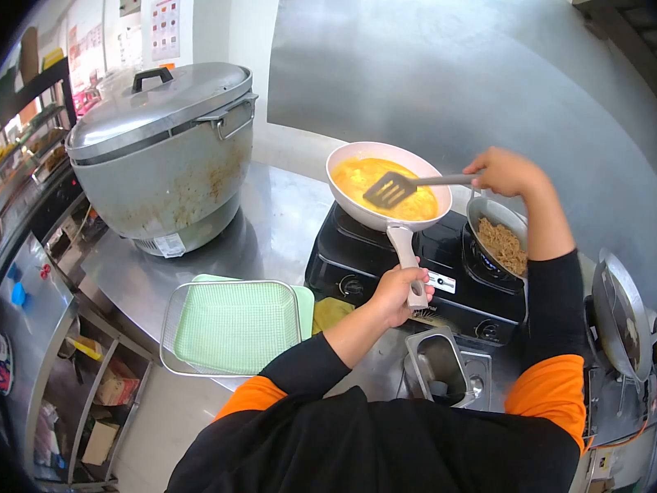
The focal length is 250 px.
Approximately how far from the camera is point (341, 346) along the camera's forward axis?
32.0cm

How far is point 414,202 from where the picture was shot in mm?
583

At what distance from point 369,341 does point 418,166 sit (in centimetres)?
51.7

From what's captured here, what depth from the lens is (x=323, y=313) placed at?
1.828ft

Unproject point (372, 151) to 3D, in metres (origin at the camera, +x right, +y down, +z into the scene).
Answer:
(0.120, -0.263, 0.659)

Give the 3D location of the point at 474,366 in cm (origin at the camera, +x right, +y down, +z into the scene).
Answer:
(36.9, 30.6, 51.2)

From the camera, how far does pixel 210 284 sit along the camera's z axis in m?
0.542

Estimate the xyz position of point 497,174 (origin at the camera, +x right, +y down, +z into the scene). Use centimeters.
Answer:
(20.0, -8.7, 24.3)

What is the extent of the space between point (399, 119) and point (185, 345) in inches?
39.43

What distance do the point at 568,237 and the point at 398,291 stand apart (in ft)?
0.792

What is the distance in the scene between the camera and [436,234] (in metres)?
0.663

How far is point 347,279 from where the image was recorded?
0.550m

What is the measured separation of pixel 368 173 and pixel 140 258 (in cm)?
71.9

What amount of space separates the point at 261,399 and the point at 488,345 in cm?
58.6

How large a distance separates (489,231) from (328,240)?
453mm

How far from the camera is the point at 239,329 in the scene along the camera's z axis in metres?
0.511

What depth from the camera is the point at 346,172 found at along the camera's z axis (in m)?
0.632

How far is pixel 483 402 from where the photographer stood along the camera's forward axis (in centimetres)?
45.0
